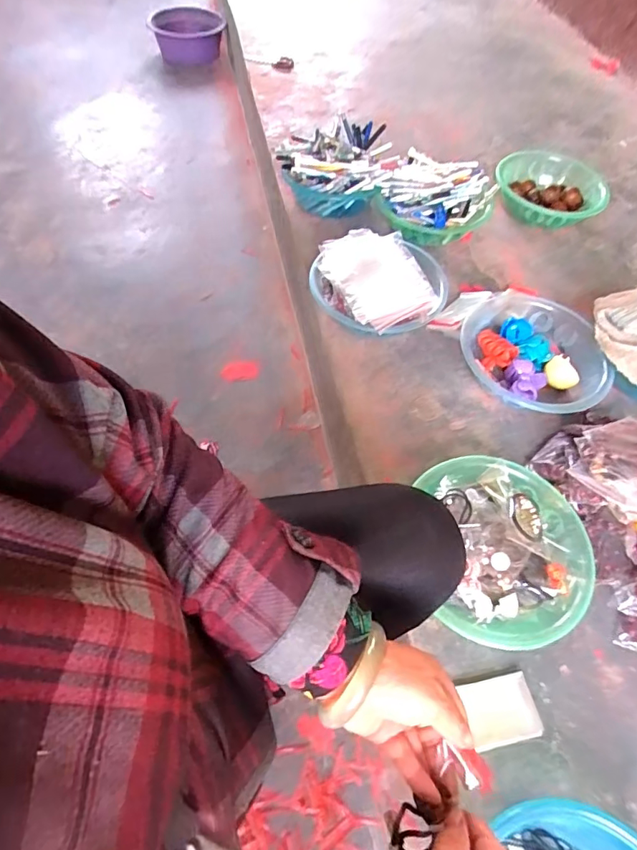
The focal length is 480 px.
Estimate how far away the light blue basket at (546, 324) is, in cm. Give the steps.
Edge pixels: (462, 355), (604, 355)
Real size ≈ 23.9 cm
Size in the image = 604 - 462 = 142 px
Distance from the camera = focal length · real size / size in the image = 480 · 23.9 / 142 = 80.8 cm
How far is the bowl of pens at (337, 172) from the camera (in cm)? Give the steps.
Edge pixels: (288, 185), (390, 144)
Real size ≈ 24.0 cm
Size in the image = √((390 - 288)² + (185 - 144)²) = 110 px
Distance from the camera = focal length · real size / size in the image = 480 · 24.0 / 110 = 104.7 cm
